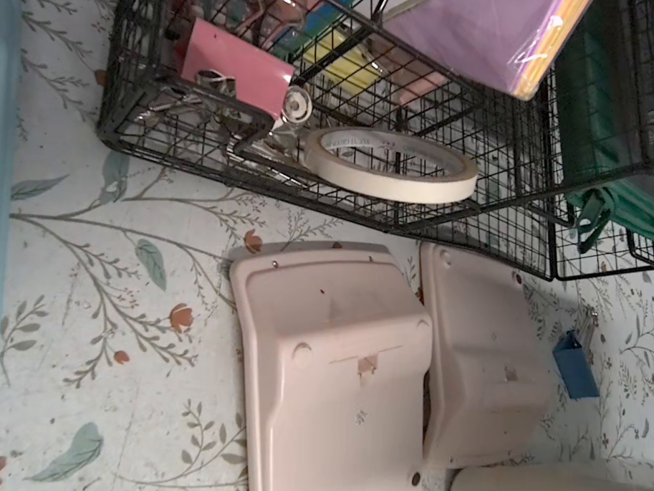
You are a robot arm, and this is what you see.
- Of the surface at (343, 211) and the surface at (347, 180), which lies nearer to the camera?
1. the surface at (343, 211)
2. the surface at (347, 180)
- 2.
- Camera-to-surface at (177, 29) range?
1. 10.2 centimeters
2. 22.4 centimeters
- 2.
- Can you see whether the surface at (20, 175) or the surface at (160, 224) is farther from the camera?
1. the surface at (20, 175)
2. the surface at (160, 224)
- 2.
- What's the camera's distance to the surface at (145, 469)?
1. 5.3 centimeters
2. 20.0 centimeters
3. 8.3 centimeters
4. 12.9 centimeters
- 2.
